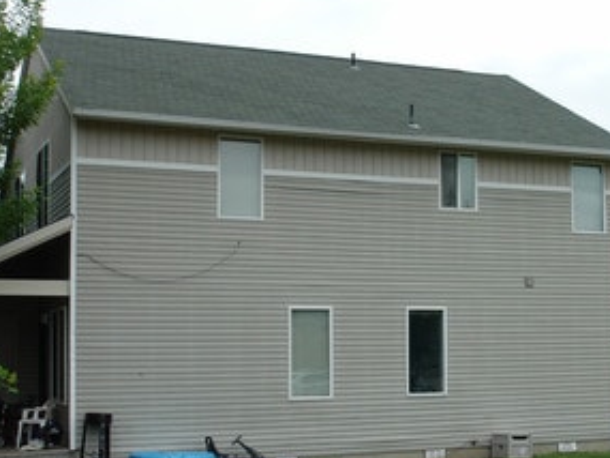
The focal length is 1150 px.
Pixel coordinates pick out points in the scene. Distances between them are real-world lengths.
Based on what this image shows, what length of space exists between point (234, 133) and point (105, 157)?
2.08m

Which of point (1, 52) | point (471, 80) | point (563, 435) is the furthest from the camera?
point (471, 80)

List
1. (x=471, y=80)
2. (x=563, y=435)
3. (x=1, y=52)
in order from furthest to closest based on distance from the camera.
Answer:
(x=471, y=80), (x=563, y=435), (x=1, y=52)

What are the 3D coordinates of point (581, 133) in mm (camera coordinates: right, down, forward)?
(5184, -1805, 21277)

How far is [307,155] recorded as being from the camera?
1912 cm

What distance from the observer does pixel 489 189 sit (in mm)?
20237

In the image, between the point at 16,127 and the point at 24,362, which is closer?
the point at 16,127

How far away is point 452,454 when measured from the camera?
19357 millimetres

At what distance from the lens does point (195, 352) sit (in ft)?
59.4

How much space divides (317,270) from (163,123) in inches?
135

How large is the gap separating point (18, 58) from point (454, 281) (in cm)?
789

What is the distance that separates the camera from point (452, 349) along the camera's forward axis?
1963cm

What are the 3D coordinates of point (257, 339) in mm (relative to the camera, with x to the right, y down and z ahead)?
(-740, 1761, 18495)

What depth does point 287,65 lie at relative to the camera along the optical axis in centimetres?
2244

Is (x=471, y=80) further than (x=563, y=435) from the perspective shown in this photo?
Yes

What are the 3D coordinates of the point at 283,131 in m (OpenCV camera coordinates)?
(-0.33, -1.56, 18.70)

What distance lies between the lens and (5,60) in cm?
1708

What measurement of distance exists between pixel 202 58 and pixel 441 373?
7351 millimetres

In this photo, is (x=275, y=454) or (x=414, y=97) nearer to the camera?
(x=275, y=454)

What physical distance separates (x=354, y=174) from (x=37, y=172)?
642 centimetres

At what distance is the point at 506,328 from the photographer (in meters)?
20.0

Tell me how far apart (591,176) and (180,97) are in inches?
302

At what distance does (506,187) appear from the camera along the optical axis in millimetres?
20325
